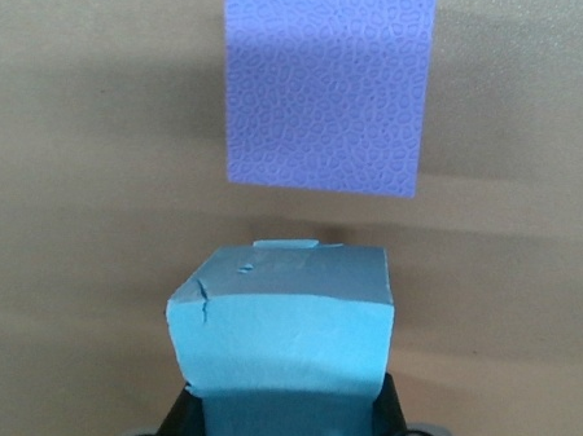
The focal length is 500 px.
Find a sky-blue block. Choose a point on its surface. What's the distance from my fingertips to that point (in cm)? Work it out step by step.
Where the fingertips would meet: at (291, 405), depth ≈ 16.4 cm
Sky-blue block: at (283, 324), depth ≈ 13.0 cm
Ahead = object depth − fingertip depth = 13.0 − 16.4 = -3.4 cm
Right of the fingertips ≈ 0.0 cm
Down from the fingertips ≈ -3.4 cm
Distance = √(ahead² + right² + down²) = √((-3.4)² + 0.0² + (-3.4)²) = 4.8 cm
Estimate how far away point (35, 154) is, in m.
0.239
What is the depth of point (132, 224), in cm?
24.4
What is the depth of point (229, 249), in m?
0.173
